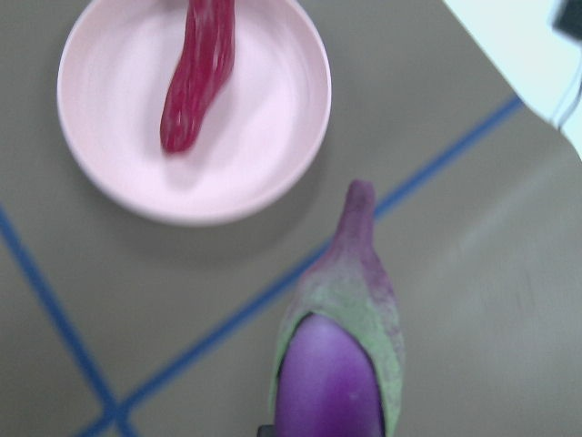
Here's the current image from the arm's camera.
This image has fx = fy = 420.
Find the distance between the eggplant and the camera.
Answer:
0.115 meters
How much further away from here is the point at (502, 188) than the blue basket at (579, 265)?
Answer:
I don't see the blue basket anywhere in the frame.
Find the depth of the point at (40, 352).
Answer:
0.295 meters
